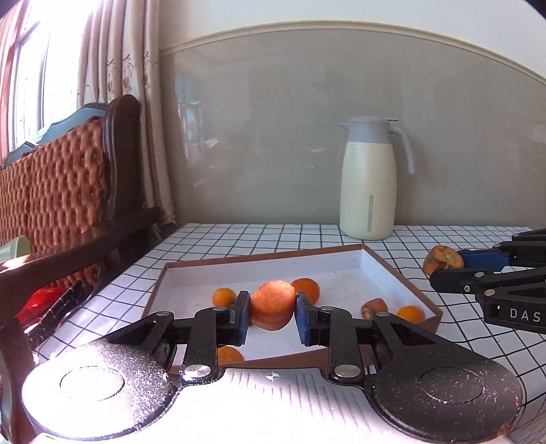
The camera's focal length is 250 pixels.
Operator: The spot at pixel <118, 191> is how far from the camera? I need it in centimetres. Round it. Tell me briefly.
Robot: 56 centimetres, roughly.
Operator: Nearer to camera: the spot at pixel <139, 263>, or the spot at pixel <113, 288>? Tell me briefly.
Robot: Looks like the spot at pixel <113, 288>.
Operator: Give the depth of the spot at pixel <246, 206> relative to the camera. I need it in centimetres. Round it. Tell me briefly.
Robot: Approximately 72 centimetres.
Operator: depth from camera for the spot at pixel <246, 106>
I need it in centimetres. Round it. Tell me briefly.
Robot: The spot at pixel <246, 106> sits about 62 centimetres away.
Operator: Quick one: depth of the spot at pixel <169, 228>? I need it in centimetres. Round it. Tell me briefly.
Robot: It's roughly 74 centimetres from the lens.
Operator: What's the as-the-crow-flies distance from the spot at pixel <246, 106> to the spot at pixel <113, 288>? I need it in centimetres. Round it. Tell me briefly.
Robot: Somewhere around 54 centimetres.
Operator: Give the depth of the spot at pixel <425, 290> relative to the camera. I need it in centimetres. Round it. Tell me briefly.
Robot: Looks like 35 centimetres.
